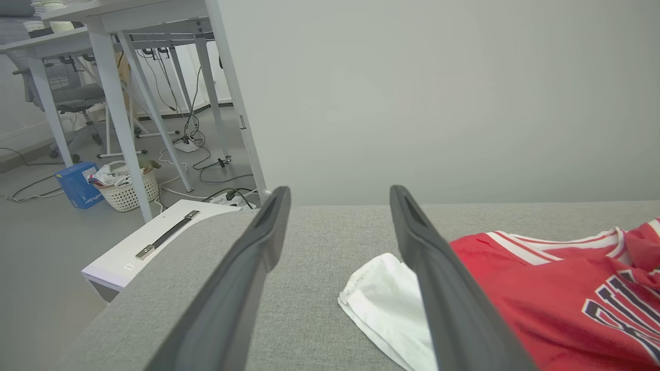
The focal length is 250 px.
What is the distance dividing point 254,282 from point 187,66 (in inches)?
113.05

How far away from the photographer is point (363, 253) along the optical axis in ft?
0.958

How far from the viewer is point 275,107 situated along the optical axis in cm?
56.4

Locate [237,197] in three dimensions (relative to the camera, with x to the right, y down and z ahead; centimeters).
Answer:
(-38.5, 8.4, 105.8)

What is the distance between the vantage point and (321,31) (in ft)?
1.541

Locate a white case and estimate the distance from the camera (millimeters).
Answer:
[154,242], 654 millimeters

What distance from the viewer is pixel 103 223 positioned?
1078 millimetres

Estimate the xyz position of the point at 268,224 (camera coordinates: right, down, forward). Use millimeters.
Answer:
(-20, 15, 82)

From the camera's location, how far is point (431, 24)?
0.430 meters

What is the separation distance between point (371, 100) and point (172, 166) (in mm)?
1444

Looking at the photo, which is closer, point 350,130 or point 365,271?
point 365,271

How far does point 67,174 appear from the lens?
1.111 metres

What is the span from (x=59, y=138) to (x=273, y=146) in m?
1.319

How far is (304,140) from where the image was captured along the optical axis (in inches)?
23.28

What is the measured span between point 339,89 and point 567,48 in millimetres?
401

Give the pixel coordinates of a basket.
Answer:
(126, 187)

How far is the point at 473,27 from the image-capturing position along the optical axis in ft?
1.377

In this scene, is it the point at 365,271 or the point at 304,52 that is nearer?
the point at 365,271

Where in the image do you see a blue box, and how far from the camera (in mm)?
(78, 184), 1148 mm

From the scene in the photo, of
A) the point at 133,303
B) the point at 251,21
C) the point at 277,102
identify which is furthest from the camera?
the point at 277,102
